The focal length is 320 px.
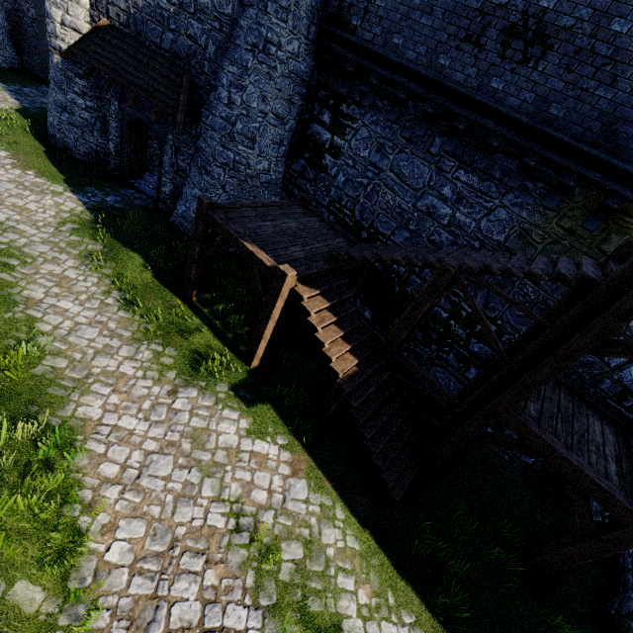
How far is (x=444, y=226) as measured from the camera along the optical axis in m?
9.60

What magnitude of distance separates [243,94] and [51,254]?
7.44 metres

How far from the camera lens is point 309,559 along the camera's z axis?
19.0 ft

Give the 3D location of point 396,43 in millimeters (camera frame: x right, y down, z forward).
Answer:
(2148, -7378, 8539)

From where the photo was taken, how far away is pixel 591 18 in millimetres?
6324

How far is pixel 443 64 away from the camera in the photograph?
8.03 metres

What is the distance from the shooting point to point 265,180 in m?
11.2

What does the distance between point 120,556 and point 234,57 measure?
12305 millimetres

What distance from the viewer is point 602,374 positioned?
8.28m

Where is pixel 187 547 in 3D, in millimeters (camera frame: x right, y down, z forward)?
(-2152, 3851, 5277)

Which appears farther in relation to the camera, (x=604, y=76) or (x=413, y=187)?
(x=413, y=187)

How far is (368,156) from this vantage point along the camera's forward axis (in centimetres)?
1041

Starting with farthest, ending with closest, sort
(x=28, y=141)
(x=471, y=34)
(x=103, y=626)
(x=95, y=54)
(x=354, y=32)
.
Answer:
(x=28, y=141) → (x=95, y=54) → (x=354, y=32) → (x=471, y=34) → (x=103, y=626)

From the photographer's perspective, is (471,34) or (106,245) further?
(106,245)

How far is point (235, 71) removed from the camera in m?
9.45

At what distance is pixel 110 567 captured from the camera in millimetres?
4785

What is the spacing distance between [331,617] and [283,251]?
7.03 m

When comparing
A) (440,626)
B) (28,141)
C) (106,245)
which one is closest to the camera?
(440,626)

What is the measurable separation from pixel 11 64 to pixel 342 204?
901 inches

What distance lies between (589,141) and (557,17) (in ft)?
8.64

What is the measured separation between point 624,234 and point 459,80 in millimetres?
5385

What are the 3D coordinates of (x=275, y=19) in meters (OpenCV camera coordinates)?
(-1.12, -8.13, 8.66)

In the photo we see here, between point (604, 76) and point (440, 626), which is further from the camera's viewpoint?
point (604, 76)
